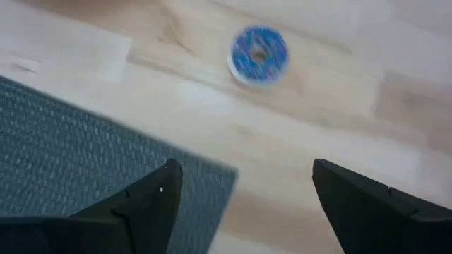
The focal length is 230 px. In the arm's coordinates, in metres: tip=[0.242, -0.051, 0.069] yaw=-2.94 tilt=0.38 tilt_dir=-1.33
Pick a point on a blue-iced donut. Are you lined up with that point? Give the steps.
Blue-iced donut: at (258, 59)
Spot straight below the gripper: (241, 153)
Gap right in the picture ≈ 0.012 m
Gap up in the picture ≈ 0.075 m
Picture right, in the arm's axes = (cos(yaw), sin(yaw)) = (cos(-2.94), sin(-2.94)) = (-0.980, -0.200)
Picture up, in the arm's axes = (-sin(yaw), cos(yaw)) = (0.200, -0.980)
Move = gap right × picture right + gap up × picture up = 0.012 × (-0.980, -0.200) + 0.075 × (0.200, -0.980) = (0.003, -0.076) m
Target = tip + move = (0.242, -0.051) + (0.003, -0.076) = (0.245, -0.127) m
Length of the move = √(0.003² + (-0.076)²) = 0.076 m
Lined up (within 0.02 m)? 0.076 ≥ 0.02, so no
